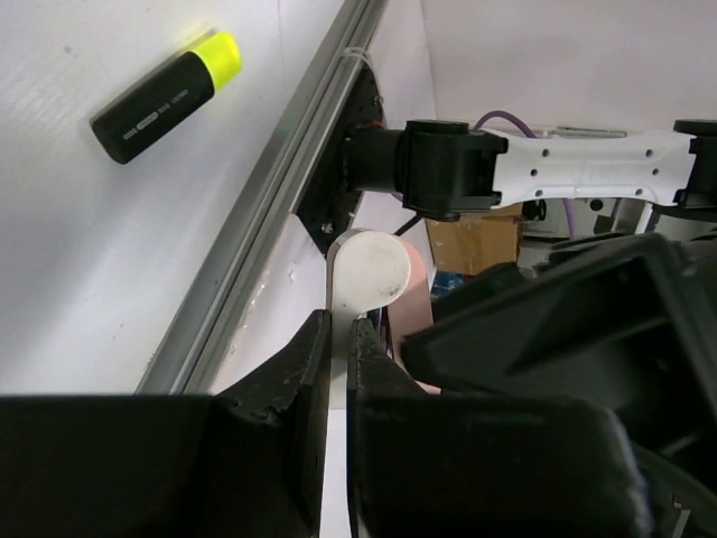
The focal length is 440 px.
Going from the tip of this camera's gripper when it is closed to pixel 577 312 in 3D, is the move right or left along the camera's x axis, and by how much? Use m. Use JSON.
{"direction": "right", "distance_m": 0.076}

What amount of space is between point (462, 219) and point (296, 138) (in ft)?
1.536

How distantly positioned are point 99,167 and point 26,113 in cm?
3.8

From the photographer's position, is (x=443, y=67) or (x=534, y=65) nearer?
(x=534, y=65)

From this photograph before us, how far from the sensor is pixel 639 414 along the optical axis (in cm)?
14.0

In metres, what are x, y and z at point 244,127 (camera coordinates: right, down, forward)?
(-0.080, -0.103, 0.309)

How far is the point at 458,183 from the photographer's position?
1.247 ft

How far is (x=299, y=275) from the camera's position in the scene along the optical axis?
406 millimetres

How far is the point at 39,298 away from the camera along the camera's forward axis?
0.197 metres

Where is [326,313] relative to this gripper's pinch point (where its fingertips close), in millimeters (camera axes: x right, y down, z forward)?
(-4, -4, -9)

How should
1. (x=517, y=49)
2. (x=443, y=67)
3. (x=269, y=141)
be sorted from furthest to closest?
(x=443, y=67)
(x=517, y=49)
(x=269, y=141)

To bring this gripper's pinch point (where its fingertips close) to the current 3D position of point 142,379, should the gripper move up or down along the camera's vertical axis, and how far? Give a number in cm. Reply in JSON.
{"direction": "down", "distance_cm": 4.7}

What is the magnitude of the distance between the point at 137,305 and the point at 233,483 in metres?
0.233

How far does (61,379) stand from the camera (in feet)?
0.697

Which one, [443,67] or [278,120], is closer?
[278,120]

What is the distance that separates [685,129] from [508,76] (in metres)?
0.295

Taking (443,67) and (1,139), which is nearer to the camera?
(1,139)

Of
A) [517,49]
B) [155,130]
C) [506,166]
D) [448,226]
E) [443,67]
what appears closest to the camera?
[155,130]

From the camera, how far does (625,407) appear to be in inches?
5.51

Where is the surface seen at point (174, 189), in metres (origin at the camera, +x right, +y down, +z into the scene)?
(-0.109, -0.049, 0.259)

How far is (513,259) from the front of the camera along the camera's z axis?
0.805 meters

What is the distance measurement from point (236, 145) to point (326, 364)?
0.772 ft

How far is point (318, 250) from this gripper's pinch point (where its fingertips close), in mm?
289

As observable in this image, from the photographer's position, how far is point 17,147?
17.9cm

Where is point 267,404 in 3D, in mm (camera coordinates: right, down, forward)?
(-15, 22, 73)

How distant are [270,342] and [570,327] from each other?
0.282m

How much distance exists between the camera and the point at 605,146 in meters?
0.391
